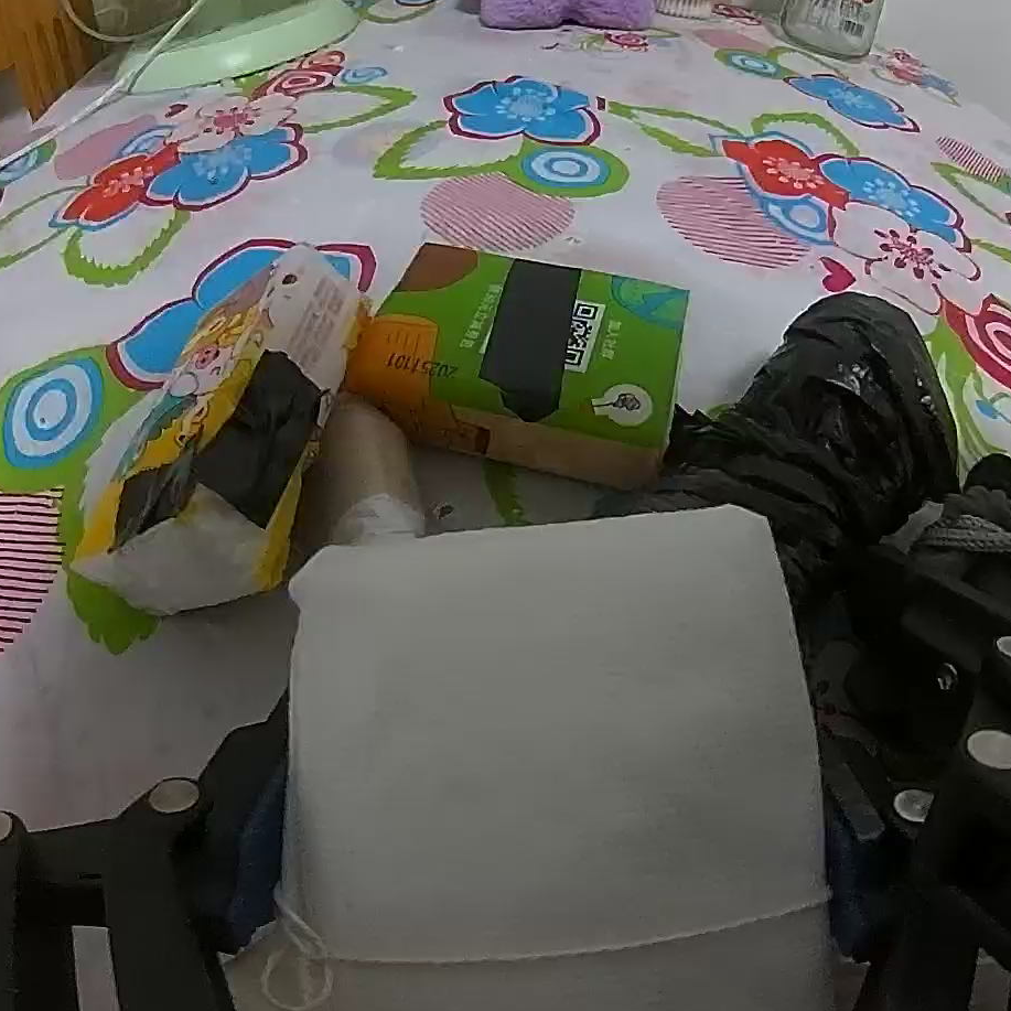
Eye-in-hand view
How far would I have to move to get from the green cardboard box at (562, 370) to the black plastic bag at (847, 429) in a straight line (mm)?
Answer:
Around 62 mm.
